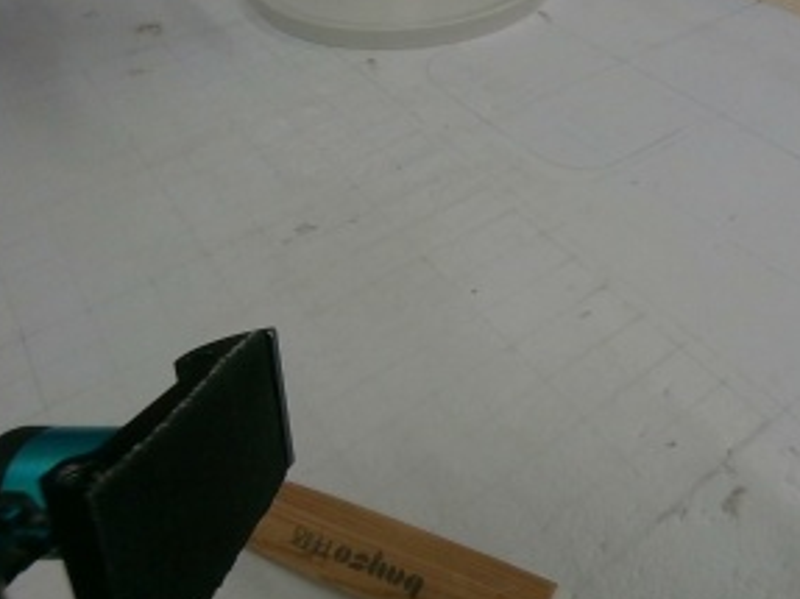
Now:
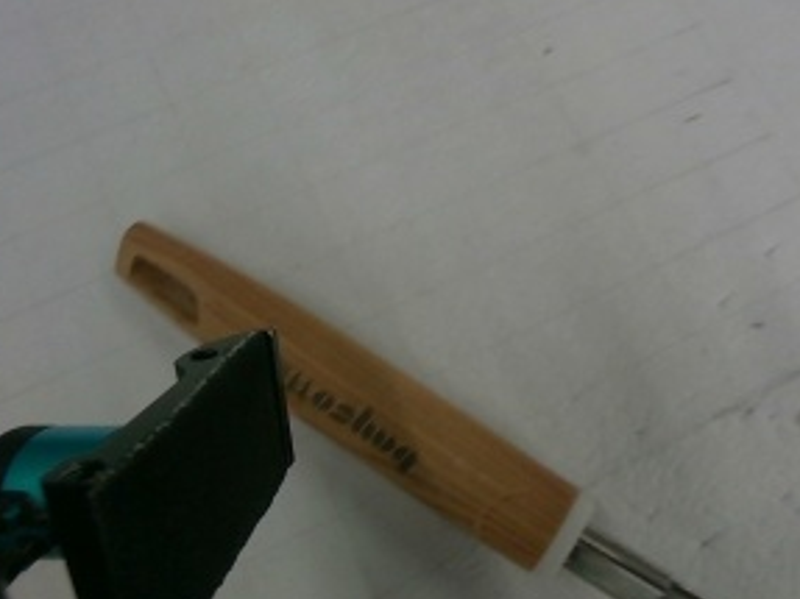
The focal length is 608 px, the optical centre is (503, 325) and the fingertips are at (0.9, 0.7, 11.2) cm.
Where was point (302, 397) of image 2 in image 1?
[325, 556]
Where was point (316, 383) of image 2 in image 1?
[336, 540]
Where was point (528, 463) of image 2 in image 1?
[513, 570]
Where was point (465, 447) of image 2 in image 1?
[461, 565]
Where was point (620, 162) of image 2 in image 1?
[541, 353]
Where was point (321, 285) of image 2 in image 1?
[329, 481]
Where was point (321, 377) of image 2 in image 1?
[340, 535]
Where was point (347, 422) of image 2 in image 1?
[363, 567]
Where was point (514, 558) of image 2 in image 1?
out of view
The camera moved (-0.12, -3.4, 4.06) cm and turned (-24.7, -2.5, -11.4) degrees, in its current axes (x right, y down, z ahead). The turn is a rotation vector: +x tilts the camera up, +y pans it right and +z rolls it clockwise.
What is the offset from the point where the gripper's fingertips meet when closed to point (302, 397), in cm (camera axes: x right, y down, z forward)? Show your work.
Match in image 1: (325, 556)
Lens distortion: small
Without the rotation = (325, 556) rotated by (24.7, 2.5, 11.4) degrees = (348, 250)
Parallax in y = 250 − 397 = -147 px
Pixels from centre = 250 − 325 = -75 px
Depth = (focal length × move down − pixels from centre × move ahead) ÷ parallax = (608 × (-3.4) − (-75) × 4.06) ÷ (-147) = (-2067.2 − (-304.5)) ÷ (-147) = -1762.7 ÷ (-147) = 12.0 cm
Right of the camera = (x − centre x) × depth ÷ focal length = (302 − 503) × 12.0 ÷ 608 = -4.0 cm
Down from the camera = (y − centre y) × depth ÷ focal length = (397 − 325) × 12.0 ÷ 608 = 1.4 cm
From the fingertips = (right, down, depth) − fingertips = (-4.0, 1.4, 12.0) − (0.9, 0.7, 11.2) = (-4.9, 0.7, 0.8) cm
Would closing now pinch that exact spot? maybe
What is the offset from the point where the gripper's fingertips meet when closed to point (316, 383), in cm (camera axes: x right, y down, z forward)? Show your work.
Match in image 1: (336, 540)
Lens distortion: small
Without the rotation = (336, 540) rotated by (24.7, 2.5, 11.4) degrees = (359, 238)
Parallax in y = 238 − 383 = -145 px
Pixels from centre = 238 − 325 = -87 px
Depth = (focal length × move down − pixels from centre × move ahead) ÷ parallax = (608 × (-3.4) − (-87) × 4.06) ÷ (-145) = (-2067.2 − (-353.22)) ÷ (-145) = -1713.98 ÷ (-145) = 11.8 cm
Right of the camera = (x − centre x) × depth ÷ focal length = (316 − 503) × 11.8 ÷ 608 = -3.6 cm
Down from the camera = (y − centre y) × depth ÷ focal length = (383 − 325) × 11.8 ÷ 608 = 1.1 cm
From the fingertips = (right, down, depth) − fingertips = (-3.6, 1.1, 11.8) − (0.9, 0.7, 11.2) = (-4.5, 0.4, 0.6) cm
Would closing now pinch that exact spot? maybe
